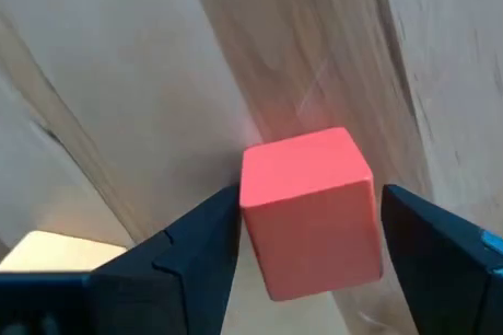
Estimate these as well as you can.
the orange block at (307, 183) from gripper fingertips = 3 centimetres
